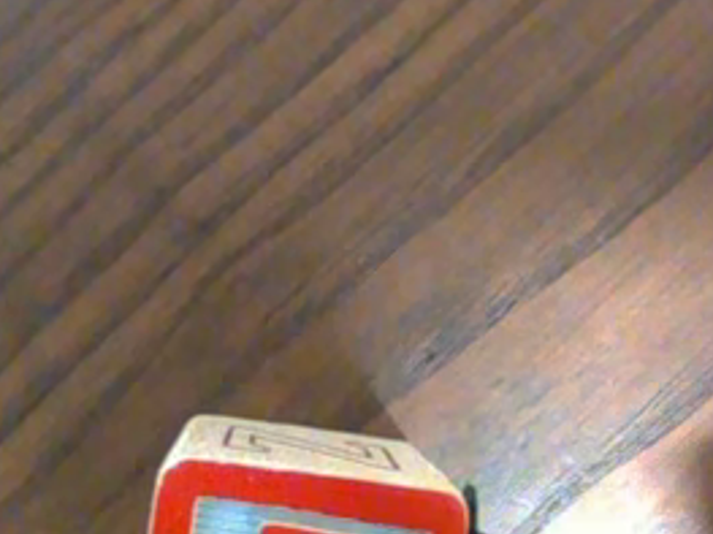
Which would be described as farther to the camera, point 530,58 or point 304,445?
point 530,58

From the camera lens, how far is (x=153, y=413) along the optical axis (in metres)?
0.111

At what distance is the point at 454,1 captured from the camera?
0.117 m

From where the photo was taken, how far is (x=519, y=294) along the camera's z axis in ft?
0.381

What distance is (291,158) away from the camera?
114 mm

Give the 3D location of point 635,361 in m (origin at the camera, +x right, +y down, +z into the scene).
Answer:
(0.035, 0.012, 0.117)

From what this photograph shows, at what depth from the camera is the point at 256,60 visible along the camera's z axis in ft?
0.375

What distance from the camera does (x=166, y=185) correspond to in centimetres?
11.2

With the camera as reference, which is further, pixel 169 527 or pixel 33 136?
pixel 33 136

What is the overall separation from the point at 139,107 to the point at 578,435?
0.071 m

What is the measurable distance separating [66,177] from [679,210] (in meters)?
0.079

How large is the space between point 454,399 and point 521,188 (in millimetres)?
29

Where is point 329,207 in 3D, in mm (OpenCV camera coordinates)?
(-4, -8, 114)

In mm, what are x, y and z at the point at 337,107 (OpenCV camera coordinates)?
(-3, -21, 115)

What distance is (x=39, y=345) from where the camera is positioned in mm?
110

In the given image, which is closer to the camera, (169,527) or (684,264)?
(169,527)

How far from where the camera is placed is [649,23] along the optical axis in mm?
120

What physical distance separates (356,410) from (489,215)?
3.0 cm

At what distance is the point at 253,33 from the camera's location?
11.4 centimetres

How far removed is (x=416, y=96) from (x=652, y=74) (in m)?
0.031
